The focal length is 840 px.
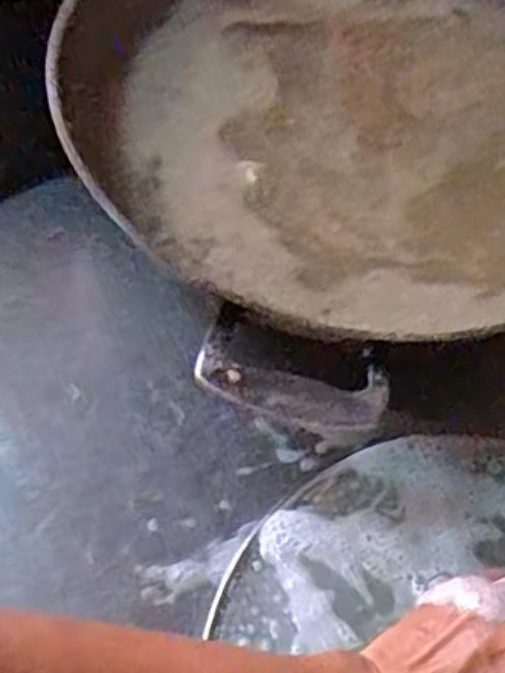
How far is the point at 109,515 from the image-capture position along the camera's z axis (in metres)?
0.445

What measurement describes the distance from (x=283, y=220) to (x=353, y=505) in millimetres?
169

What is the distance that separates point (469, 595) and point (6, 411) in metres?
0.266

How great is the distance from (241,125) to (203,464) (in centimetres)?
20.8

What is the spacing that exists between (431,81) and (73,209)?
244mm

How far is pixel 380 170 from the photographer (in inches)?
20.29

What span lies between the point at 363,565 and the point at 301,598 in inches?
1.40

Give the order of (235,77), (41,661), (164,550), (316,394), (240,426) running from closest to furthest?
1. (41,661)
2. (316,394)
3. (164,550)
4. (240,426)
5. (235,77)

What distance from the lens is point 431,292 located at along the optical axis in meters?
0.471

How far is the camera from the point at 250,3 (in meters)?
0.586

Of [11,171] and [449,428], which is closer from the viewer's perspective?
[449,428]

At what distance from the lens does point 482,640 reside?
0.327 m

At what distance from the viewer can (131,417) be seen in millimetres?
480

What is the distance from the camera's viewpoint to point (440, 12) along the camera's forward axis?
23.41 inches

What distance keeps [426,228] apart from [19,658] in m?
0.324

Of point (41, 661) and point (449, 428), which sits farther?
point (449, 428)

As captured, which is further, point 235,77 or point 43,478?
point 235,77

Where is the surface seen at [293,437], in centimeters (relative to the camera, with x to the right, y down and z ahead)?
(2.4, 5.8, 48.0)

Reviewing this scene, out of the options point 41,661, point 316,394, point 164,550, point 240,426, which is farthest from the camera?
point 240,426

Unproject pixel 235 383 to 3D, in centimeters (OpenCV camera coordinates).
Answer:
(-0.7, 2.1, 38.1)

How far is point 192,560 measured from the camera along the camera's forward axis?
43.5 centimetres

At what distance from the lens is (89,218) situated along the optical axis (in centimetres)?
54.5

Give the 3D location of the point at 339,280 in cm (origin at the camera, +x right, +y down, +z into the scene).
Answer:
(4.9, -3.2, 47.4)
